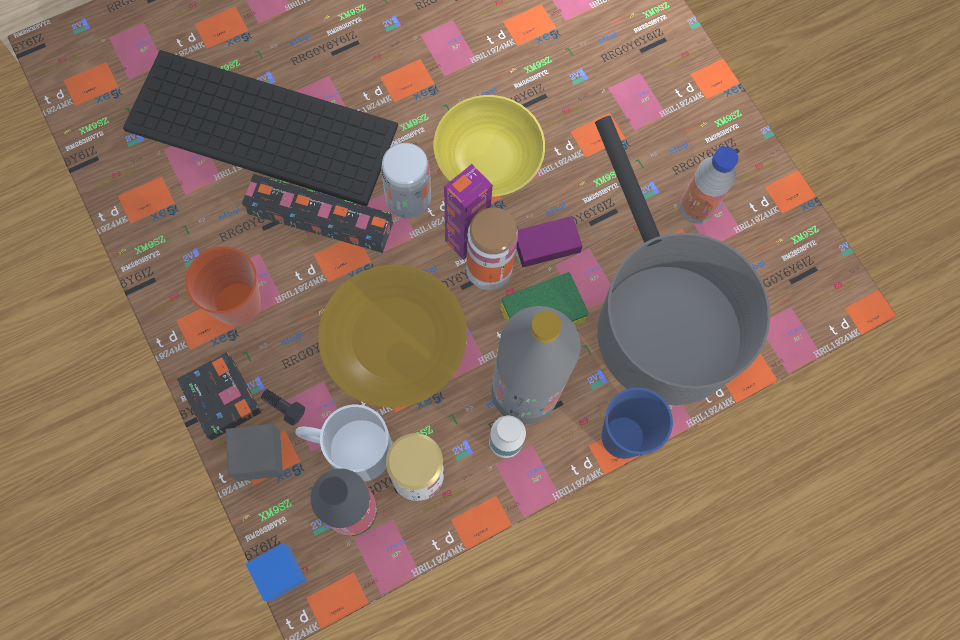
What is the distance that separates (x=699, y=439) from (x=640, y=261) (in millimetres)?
1047

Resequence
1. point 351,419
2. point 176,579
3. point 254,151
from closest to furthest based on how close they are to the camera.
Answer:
point 351,419 < point 254,151 < point 176,579

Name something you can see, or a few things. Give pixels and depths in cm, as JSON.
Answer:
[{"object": "box", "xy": [318, 213], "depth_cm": 132.8}, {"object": "jar", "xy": [406, 180], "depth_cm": 126.0}]

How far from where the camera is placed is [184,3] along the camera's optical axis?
1456 millimetres

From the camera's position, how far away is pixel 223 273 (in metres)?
1.30

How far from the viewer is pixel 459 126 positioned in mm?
1396

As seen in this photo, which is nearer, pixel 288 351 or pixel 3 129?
pixel 288 351

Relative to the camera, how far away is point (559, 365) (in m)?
1.06

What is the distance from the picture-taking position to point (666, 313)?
1.34 meters

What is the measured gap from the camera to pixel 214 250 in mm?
1243

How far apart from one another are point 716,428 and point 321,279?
1.22 m

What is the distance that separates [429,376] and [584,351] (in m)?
0.21

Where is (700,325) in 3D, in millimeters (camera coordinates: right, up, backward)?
(295, -7, -1333)

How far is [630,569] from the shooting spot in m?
2.17

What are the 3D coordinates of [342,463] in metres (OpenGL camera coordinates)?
(-0.175, -0.182, -1.268)

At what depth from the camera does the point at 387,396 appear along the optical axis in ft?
4.21

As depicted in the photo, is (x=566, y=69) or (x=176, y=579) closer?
(x=566, y=69)

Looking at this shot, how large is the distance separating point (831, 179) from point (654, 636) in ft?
3.85
